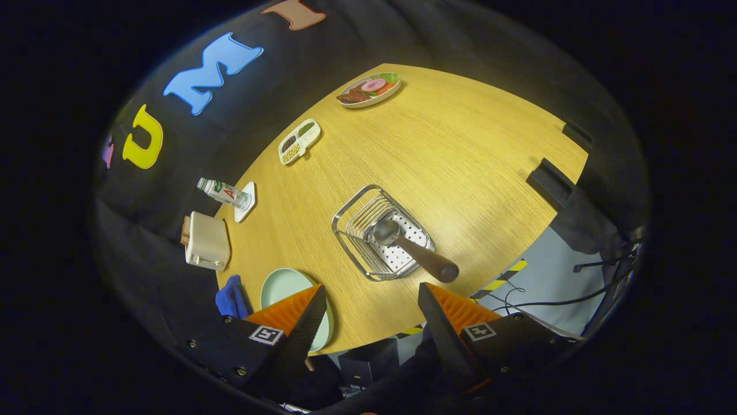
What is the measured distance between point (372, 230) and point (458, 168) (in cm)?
16.3

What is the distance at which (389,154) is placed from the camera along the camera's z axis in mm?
325

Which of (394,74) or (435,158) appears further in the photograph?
(394,74)

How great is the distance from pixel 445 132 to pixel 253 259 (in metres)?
0.55

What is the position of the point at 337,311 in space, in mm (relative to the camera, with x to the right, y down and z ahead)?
(-57, 173, 257)

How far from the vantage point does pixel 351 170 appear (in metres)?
0.35

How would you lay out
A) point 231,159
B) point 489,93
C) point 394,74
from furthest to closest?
1. point 231,159
2. point 394,74
3. point 489,93

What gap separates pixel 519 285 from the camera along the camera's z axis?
606 mm

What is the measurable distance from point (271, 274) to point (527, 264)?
0.97 meters

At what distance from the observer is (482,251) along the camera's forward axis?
0.20 m

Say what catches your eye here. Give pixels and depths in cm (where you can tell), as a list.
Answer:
- folded cloth [232,297]: 33.5 cm
- desk [460,162]: 25.0 cm
- coaster [243,213]: 51.2 cm
- wire cutlery holder [405,260]
- plate [282,290]: 31.2 cm

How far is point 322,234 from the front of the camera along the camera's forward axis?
0.33 m

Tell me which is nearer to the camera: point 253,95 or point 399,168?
point 399,168

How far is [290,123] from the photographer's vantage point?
0.63 meters

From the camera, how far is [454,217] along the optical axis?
228mm

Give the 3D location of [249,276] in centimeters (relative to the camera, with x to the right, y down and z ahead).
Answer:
(-32.8, 18.6, 39.7)

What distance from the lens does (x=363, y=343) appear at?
21.5 cm

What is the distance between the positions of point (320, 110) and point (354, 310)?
0.70 metres
